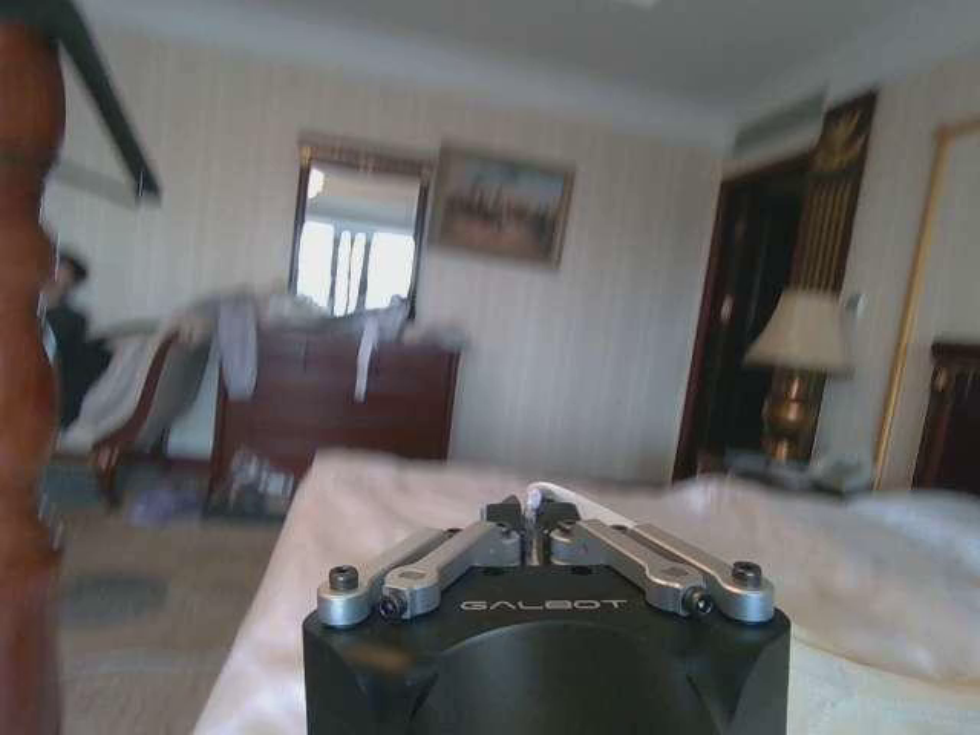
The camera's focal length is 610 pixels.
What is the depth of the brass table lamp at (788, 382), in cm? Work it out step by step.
Physical span ≈ 63.9 cm
Opposite edges: (764, 430), (832, 295)
Apparent span = sqrt((832 - 764)^2 + (430 - 295)^2) = 151 px
Distance from the camera = focal length * physical span / apparent span = 610 * 63.9 / 151 = 258.1 cm
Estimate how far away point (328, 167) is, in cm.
333.2
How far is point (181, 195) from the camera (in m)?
3.239
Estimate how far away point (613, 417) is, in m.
3.878
